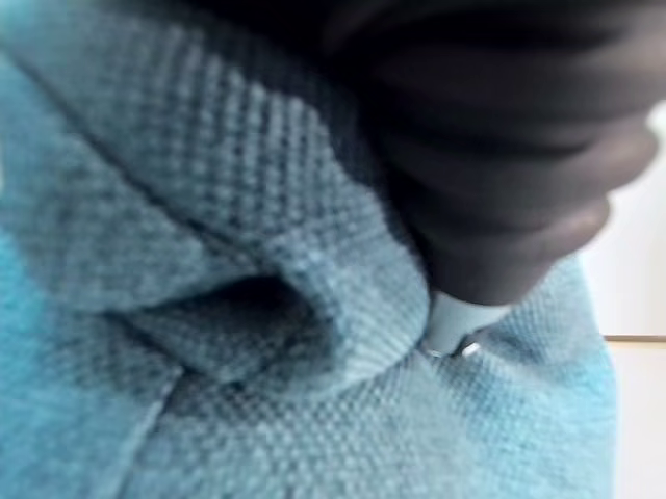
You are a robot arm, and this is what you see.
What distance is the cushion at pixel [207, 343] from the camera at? About 0.064 m.
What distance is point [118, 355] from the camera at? About 0.063 m.
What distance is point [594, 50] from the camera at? About 0.038 m.
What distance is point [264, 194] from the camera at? About 0.058 m.
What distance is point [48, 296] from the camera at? About 0.061 m.
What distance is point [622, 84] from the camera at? About 0.041 m.
